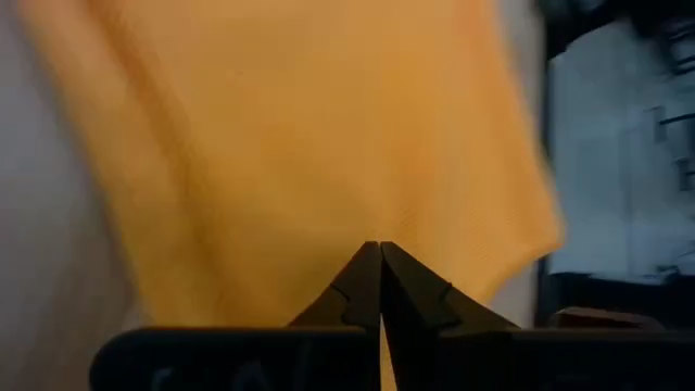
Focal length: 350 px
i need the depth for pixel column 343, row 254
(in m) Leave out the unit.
0.121
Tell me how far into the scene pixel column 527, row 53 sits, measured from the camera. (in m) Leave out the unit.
0.237
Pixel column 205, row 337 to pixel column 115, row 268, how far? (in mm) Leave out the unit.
59
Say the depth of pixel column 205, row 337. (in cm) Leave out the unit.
3.4
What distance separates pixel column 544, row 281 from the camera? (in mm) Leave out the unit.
205
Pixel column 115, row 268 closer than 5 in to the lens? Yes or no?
Yes.
